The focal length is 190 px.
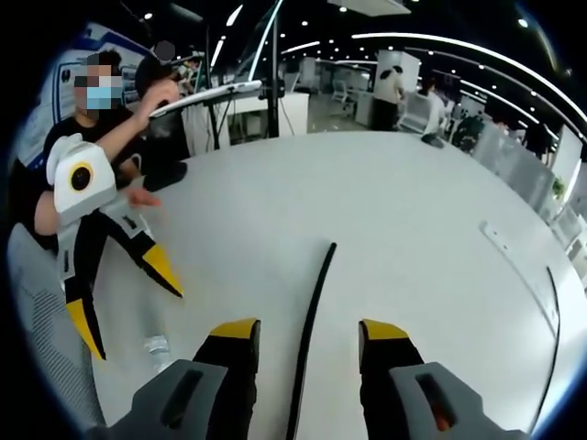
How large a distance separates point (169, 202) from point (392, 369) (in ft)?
1.074

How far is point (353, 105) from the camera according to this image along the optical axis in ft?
11.365

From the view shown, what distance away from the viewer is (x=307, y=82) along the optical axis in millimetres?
3675

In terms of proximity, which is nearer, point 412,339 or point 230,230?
point 412,339

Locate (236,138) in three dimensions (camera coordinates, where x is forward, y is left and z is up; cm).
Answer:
(208.3, 77.9, 107.2)

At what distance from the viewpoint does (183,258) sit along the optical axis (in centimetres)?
18.0

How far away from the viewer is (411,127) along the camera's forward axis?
6.638 feet

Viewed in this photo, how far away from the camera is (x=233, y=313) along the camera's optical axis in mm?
144

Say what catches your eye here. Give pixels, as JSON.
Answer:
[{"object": "cable", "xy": [308, 329]}]

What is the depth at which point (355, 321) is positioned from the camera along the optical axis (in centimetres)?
14.2

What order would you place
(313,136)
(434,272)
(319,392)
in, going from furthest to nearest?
(313,136), (434,272), (319,392)

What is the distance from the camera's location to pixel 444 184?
1.073 feet

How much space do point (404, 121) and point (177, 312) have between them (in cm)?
290.3

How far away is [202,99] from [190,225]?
0.311 m

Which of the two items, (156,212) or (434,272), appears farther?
(156,212)

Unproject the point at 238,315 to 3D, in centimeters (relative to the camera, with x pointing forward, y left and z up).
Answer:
(14.2, 5.1, -7.2)

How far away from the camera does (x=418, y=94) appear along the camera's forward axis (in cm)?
173.6

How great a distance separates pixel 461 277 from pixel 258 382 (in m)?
0.233
